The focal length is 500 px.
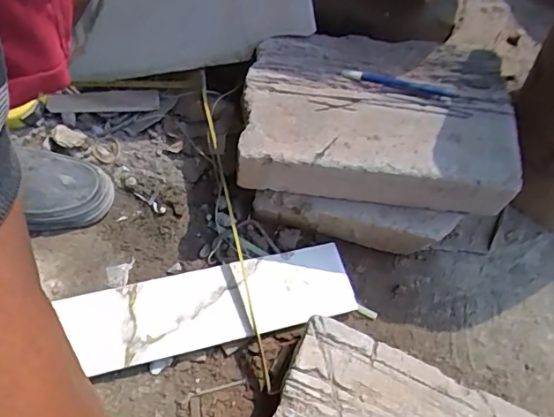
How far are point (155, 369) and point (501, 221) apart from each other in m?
0.461

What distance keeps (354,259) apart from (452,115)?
20.9cm

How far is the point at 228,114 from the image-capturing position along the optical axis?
2.130ft

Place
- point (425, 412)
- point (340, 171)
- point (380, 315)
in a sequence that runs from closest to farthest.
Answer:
1. point (425, 412)
2. point (340, 171)
3. point (380, 315)

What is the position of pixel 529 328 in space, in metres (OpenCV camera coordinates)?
(0.303, 0.143, 0.593)

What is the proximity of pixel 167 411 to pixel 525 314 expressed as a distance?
432mm

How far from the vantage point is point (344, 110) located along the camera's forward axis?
54.8 centimetres

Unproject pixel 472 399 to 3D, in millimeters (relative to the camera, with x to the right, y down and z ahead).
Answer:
(191, 186, 483)

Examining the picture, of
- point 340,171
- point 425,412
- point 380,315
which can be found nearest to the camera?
point 425,412

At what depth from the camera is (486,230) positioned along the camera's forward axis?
0.634 metres

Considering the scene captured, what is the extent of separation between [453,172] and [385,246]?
13.8cm

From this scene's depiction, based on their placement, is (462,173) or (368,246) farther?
(368,246)

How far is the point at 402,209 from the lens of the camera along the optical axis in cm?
57.8

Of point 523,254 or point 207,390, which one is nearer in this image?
point 207,390

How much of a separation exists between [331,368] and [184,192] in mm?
294

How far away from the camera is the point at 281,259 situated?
60.3cm

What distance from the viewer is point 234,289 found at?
1.892 ft

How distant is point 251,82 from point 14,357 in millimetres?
451

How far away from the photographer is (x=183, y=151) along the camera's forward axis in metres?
0.660

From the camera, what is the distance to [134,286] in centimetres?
56.5

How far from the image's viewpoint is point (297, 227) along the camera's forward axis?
620 mm

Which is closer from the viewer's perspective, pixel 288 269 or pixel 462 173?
pixel 462 173

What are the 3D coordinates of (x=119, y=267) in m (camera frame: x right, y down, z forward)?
(-0.189, 0.071, 0.595)
